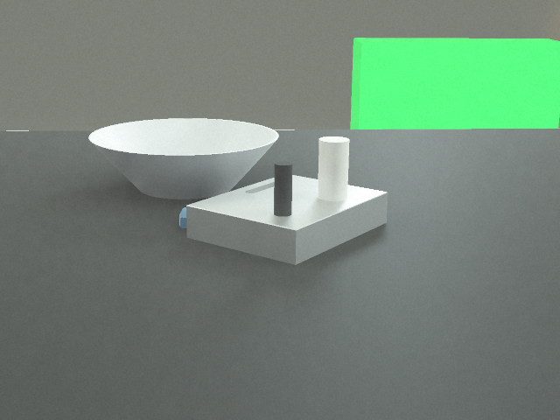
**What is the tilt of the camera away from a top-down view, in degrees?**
74°.

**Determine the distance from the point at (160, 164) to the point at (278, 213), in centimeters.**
12 centimeters.

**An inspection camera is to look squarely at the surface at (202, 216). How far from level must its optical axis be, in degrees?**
0°.

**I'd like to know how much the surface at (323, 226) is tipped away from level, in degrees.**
90°.

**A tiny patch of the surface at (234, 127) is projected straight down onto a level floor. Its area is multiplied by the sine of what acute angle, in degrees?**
40°.

